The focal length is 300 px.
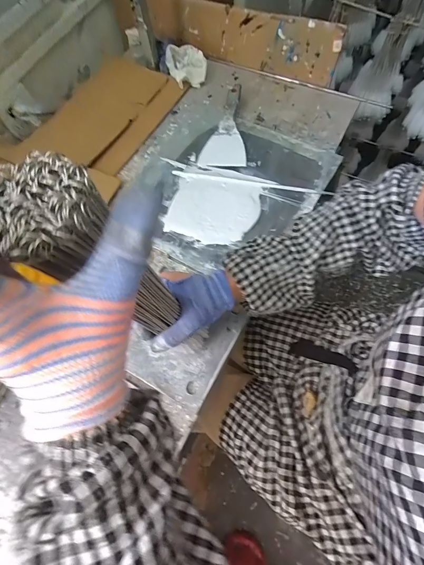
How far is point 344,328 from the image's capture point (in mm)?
513

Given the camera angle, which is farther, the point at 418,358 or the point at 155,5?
the point at 155,5

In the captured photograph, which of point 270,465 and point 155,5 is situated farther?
point 155,5

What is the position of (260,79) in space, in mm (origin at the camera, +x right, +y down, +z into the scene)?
(112, -474, 699)

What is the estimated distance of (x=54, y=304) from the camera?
13.7cm

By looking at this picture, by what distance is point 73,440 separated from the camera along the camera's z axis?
5.96 inches

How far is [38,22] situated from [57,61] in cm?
7.7

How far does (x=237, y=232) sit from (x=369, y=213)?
0.777 ft

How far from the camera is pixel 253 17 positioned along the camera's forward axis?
24.32 inches

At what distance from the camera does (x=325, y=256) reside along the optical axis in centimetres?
37.4

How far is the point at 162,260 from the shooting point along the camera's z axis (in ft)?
1.742

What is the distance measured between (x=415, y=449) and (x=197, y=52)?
795 millimetres

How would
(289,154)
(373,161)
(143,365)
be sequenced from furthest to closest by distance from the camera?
(373,161)
(289,154)
(143,365)

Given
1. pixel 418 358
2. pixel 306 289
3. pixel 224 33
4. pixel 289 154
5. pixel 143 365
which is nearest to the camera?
pixel 418 358

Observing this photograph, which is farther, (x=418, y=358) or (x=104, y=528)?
(x=418, y=358)

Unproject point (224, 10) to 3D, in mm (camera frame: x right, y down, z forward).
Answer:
(26, -574, 634)

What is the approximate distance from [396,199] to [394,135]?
1.063 meters

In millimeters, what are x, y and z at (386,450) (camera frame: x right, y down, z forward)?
(136, 131, 234)

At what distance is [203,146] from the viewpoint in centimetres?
60.8

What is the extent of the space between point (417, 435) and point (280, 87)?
0.722m

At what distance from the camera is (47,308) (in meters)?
0.135

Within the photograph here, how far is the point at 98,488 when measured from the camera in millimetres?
143

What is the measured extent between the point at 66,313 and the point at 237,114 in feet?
2.127
